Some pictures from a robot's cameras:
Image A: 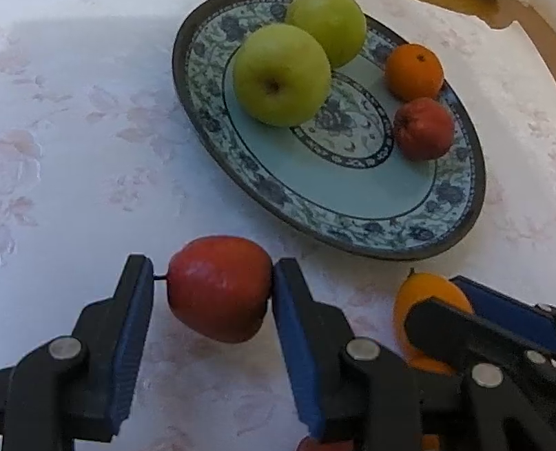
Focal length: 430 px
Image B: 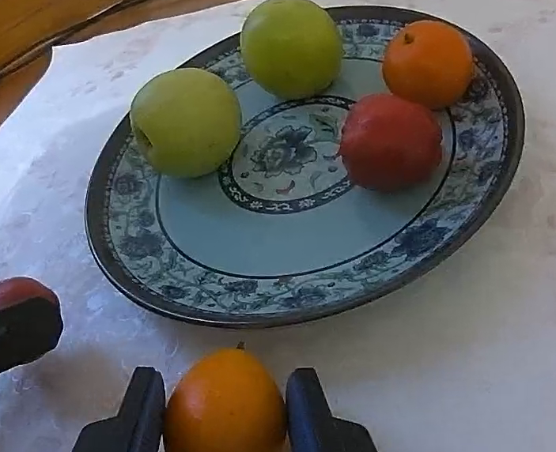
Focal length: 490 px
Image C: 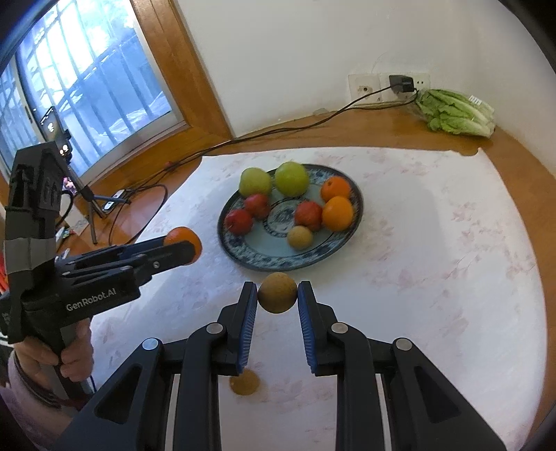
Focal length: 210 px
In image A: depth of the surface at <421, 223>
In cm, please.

19.0

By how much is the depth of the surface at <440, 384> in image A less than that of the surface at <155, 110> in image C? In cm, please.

54.3

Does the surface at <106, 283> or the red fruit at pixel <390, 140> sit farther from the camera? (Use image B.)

surface at <106, 283>

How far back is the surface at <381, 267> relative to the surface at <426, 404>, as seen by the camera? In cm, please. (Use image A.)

10.4

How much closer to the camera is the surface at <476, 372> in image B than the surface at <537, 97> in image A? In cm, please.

21.7

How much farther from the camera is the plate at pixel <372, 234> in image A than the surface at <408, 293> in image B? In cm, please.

3.2

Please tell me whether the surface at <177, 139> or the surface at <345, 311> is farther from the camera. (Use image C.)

surface at <177, 139>

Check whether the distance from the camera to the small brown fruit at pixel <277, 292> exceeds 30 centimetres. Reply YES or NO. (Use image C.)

NO

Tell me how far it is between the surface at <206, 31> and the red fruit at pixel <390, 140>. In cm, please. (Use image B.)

22.1

